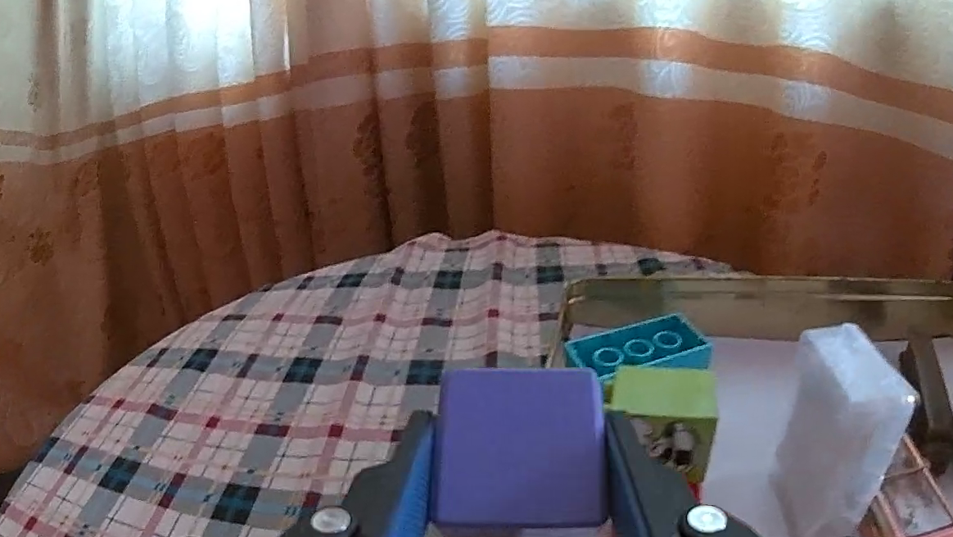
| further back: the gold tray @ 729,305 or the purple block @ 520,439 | gold tray |
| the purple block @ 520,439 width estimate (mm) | 37 |
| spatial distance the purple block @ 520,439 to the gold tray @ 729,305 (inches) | 8 |
